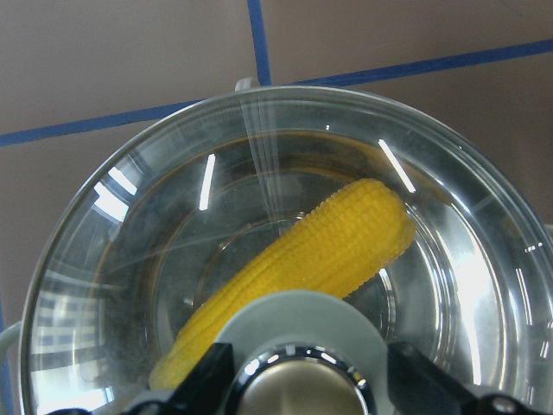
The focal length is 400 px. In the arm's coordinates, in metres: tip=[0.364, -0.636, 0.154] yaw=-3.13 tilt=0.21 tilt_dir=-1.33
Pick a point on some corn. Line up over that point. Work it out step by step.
Corn: at (359, 229)
Where the gripper would land: (308, 355)
Error right in the image ≈ 0.030 m
Error up in the image ≈ 0.053 m
Image right, in the arm's axes = (cos(yaw), sin(yaw)) = (cos(-3.13), sin(-3.13)) = (-1.000, -0.012)
Image up, in the arm's axes = (-sin(yaw), cos(yaw)) = (0.012, -1.000)
Move = error right * image right + error up * image up = 0.030 * (-1.000, -0.012) + 0.053 * (0.012, -1.000) = (-0.029, -0.053) m
Target = tip + move = (0.364, -0.636) + (-0.029, -0.053) = (0.335, -0.689) m
Length of the move = sqrt((-0.029)^2 + (-0.053)^2) = 0.060 m
Lined up already (within 0.02 m)? 0.060 >= 0.02, so no
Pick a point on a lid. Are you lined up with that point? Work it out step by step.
Lid: at (196, 231)
Where the gripper would land: (308, 355)
Error right in the image ≈ -0.071 m
Error up in the image ≈ 0.056 m
Image right, in the arm's axes = (cos(yaw), sin(yaw)) = (cos(-3.13), sin(-3.13)) = (-1.000, -0.012)
Image up, in the arm's axes = (-sin(yaw), cos(yaw)) = (0.012, -1.000)
Move = error right * image right + error up * image up = -0.071 * (-1.000, -0.012) + 0.056 * (0.012, -1.000) = (0.072, -0.055) m
Target = tip + move = (0.364, -0.636) + (0.072, -0.055) = (0.436, -0.691) m
Length of the move = sqrt(0.072^2 + (-0.055)^2) = 0.091 m
Lined up (within 0.02 m)? 0.091 >= 0.02, so no
